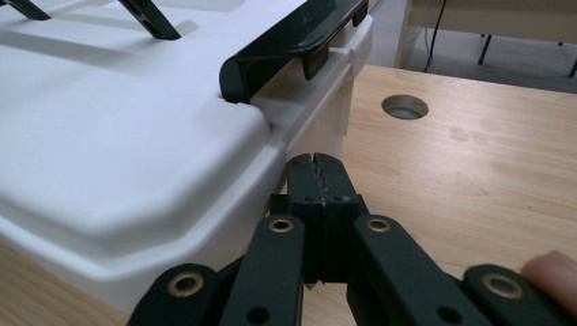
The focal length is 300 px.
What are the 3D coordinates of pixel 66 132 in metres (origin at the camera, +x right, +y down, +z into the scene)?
(-0.066, -0.009, 0.087)

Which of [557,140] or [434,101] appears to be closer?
[557,140]

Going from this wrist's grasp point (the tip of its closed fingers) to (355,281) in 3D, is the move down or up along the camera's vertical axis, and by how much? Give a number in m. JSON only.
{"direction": "down", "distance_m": 0.023}

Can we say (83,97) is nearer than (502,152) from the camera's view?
Yes

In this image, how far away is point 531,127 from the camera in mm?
288

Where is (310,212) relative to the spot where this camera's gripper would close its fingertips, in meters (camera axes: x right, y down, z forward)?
(-0.003, 0.006, -0.037)

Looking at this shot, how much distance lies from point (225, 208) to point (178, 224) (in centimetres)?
1.3

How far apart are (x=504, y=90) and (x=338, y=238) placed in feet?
1.198

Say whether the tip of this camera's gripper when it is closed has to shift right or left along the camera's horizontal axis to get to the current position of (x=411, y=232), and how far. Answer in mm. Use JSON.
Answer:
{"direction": "right", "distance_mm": 81}

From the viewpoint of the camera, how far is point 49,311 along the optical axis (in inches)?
7.54

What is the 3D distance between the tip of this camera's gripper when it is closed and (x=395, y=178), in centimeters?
16.3

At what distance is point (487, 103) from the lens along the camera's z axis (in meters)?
0.321

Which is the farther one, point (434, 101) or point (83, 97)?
point (434, 101)

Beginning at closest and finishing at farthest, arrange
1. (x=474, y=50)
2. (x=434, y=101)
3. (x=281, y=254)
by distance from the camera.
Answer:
(x=281, y=254) < (x=434, y=101) < (x=474, y=50)

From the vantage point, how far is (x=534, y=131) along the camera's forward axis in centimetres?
28.4

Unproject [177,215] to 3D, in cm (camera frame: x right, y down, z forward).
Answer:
(-2.6, 1.3, 7.0)

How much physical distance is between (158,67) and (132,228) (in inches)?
2.99

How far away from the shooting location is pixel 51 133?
0.087 metres

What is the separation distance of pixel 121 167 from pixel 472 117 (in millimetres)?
333

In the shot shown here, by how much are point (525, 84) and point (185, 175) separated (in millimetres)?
1860

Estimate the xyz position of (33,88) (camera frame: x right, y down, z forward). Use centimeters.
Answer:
(-9.4, -2.7, 10.9)

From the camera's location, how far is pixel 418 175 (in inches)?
9.97

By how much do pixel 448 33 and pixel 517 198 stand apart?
2.084 meters

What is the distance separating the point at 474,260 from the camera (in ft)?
0.644

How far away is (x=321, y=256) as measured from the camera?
7.8 cm

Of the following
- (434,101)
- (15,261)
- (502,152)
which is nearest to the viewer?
(15,261)

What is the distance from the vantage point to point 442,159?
0.264 m
